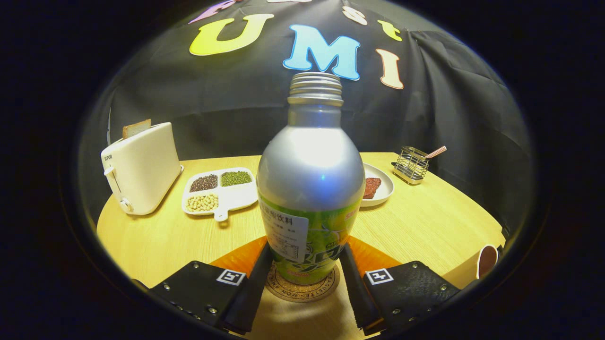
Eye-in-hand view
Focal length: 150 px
[request] Could you estimate how far the silver bottle seen at column 312, row 179 is from the camera? Use a full sentence.
[reply] The silver bottle seen at column 312, row 179 is at a depth of 68 mm.
[request] Tell me the distance from the camera to the wooden table seen at column 425, row 222. Use a full sentence.
[reply] In camera coordinates, the wooden table seen at column 425, row 222 has a depth of 239 mm.
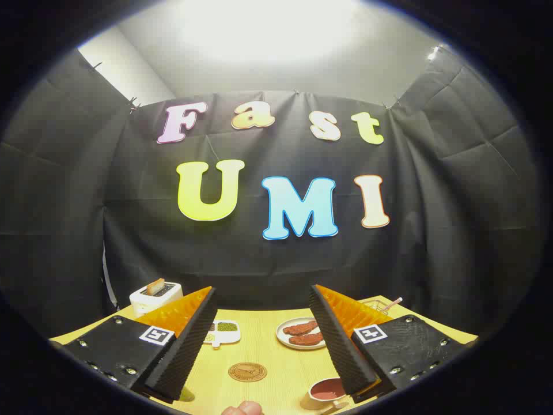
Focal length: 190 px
[request] Could you estimate how far the surface at column 300, row 261 is from the camera? Use a full sentence.
[reply] The surface at column 300, row 261 is at a depth of 802 mm.
[request] Tell me the distance from the camera to the worktop seen at column 258, row 351. Use a full sentence.
[reply] In camera coordinates, the worktop seen at column 258, row 351 has a depth of 382 mm.
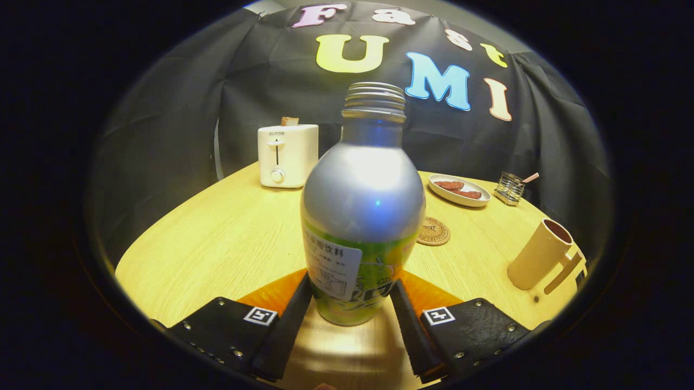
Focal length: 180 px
[request] Could you estimate how far the bottle seen at column 362, row 216 is from the camera? Use a full sentence.
[reply] The bottle seen at column 362, row 216 is at a depth of 69 mm.
[request] Tell me the distance from the camera to the round cork coaster seen at column 434, row 232. Use a full sentence.
[reply] In camera coordinates, the round cork coaster seen at column 434, row 232 has a depth of 272 mm.
